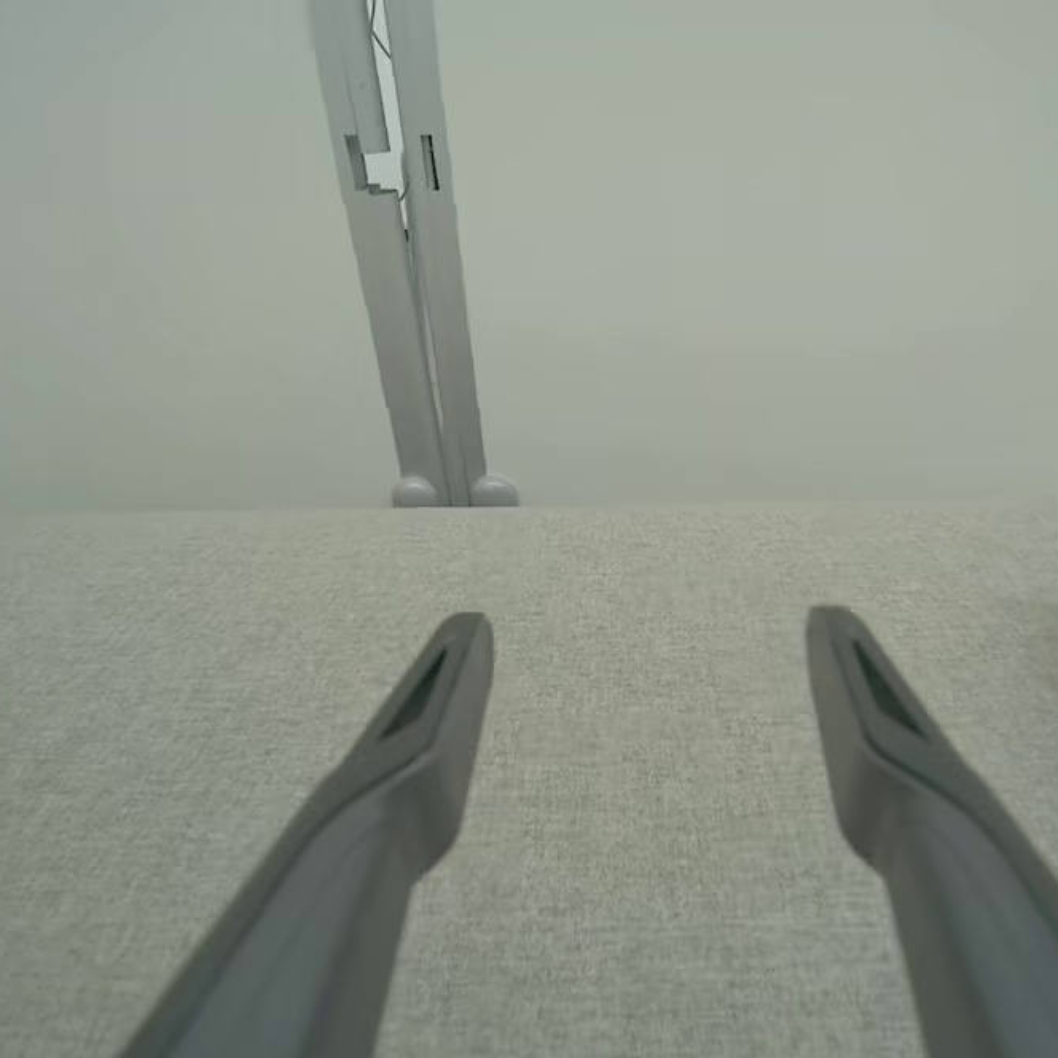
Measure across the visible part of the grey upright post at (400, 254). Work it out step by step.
Actual size ~ 8.0 cm
Edge pixels: (357, 262), (459, 245)
Size in pixels = sqrt((459 - 357)**2 + (262 - 245)**2) = 103 px
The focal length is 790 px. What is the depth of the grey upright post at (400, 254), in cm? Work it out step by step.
Depth = focal length * actual size / size in pixels = 790 * 8.0 / 103 = 61.4 cm
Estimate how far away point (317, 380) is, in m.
0.646
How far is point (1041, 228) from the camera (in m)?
0.575
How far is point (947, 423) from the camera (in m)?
0.659
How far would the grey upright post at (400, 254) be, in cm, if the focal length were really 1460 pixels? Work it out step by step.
Depth = focal length * actual size / size in pixels = 1460 * 8.0 / 103 = 113.4 cm
